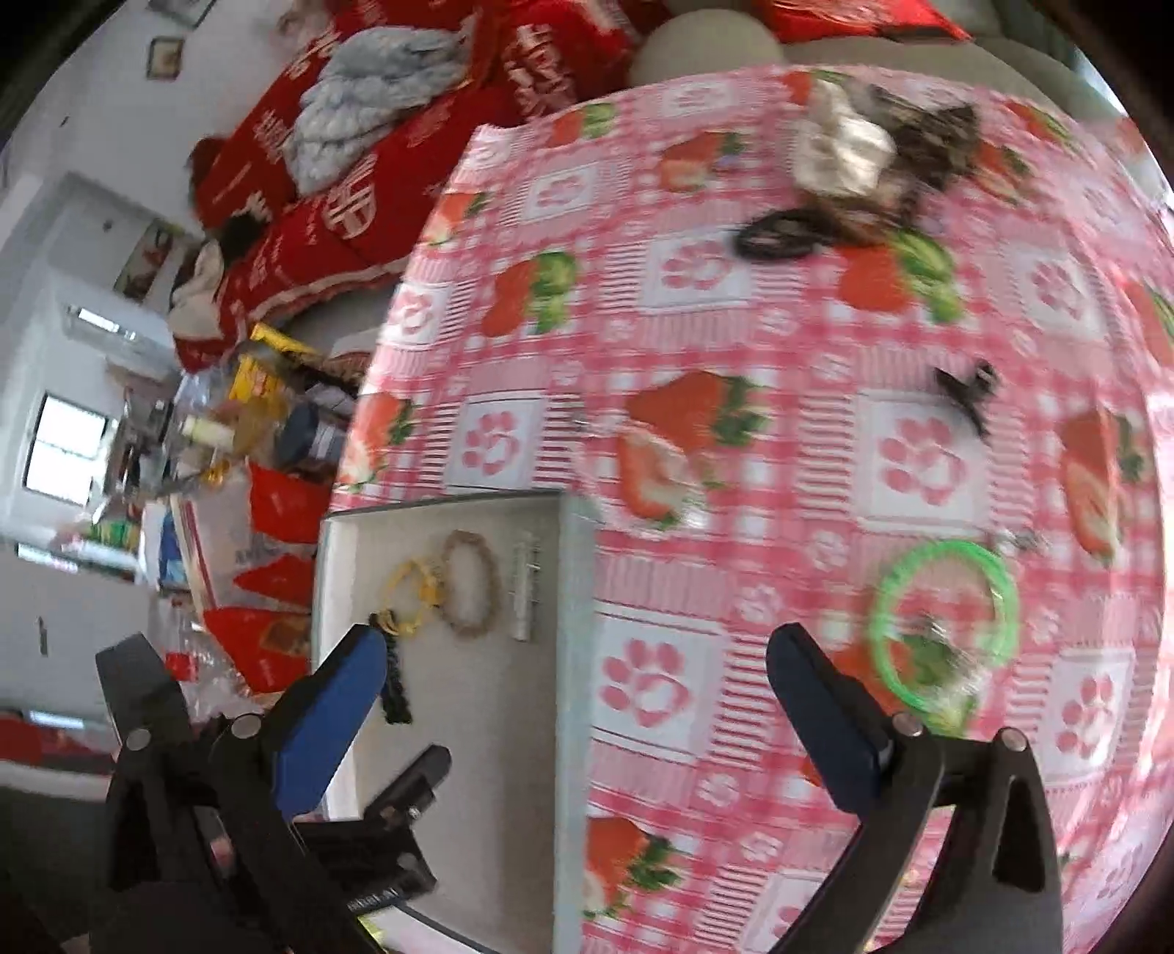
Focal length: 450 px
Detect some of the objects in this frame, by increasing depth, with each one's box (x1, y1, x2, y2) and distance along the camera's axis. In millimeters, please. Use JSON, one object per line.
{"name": "white open box", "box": [313, 492, 595, 954], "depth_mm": 218}
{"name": "black hair clip", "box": [734, 208, 825, 262], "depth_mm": 223}
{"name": "black hair clip", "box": [368, 610, 413, 725], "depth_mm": 271}
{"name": "brown beaded bracelet", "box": [437, 530, 500, 638], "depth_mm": 273}
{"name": "yellow bracelet", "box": [376, 558, 443, 637], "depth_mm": 274}

